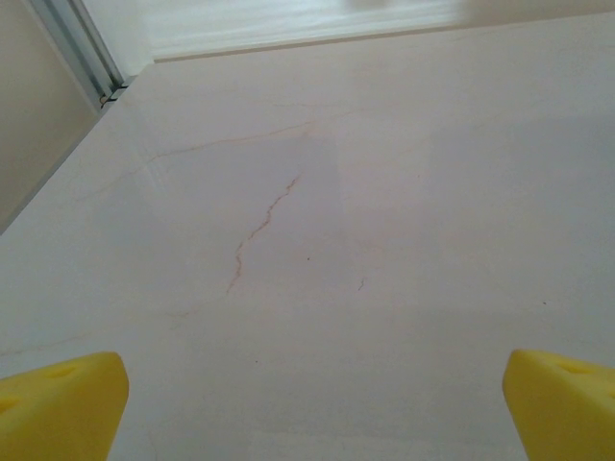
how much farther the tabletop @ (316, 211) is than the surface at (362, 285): 4.1 cm
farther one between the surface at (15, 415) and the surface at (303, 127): The surface at (303, 127)
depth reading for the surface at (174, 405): 16.3 cm
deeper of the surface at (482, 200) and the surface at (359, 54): The surface at (359, 54)
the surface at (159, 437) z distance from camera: 15.4 cm
